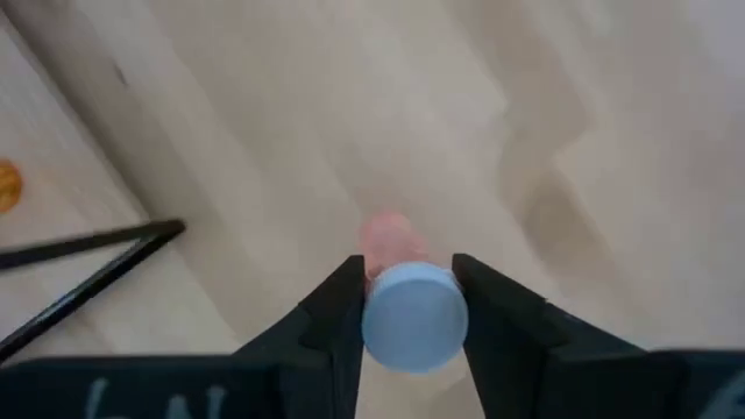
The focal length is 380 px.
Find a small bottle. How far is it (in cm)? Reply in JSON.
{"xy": [414, 314], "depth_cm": 8.6}
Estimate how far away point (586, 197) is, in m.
0.282
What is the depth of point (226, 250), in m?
0.300
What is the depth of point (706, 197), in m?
0.277
